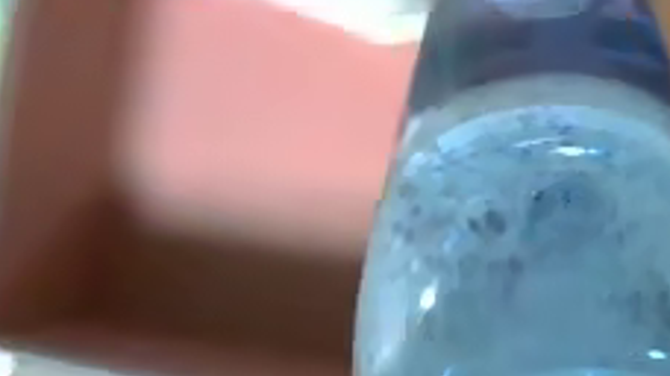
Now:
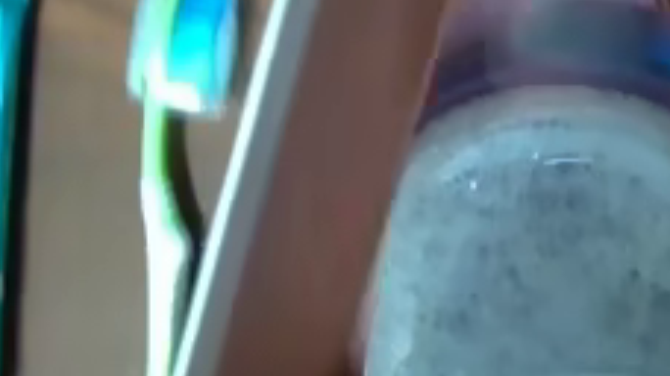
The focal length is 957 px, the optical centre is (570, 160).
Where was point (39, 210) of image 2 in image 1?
out of view
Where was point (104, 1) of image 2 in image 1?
out of view
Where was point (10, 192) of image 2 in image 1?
out of view
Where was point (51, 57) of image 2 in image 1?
out of view
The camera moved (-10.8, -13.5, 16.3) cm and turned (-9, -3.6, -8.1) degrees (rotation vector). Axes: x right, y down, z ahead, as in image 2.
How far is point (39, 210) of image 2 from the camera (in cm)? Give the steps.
Same point in image 1: out of view, so can't triangulate
Depth ≈ 26.9 cm
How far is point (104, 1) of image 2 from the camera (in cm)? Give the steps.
Same point in image 1: out of view, so can't triangulate
Depth ≈ 26.0 cm
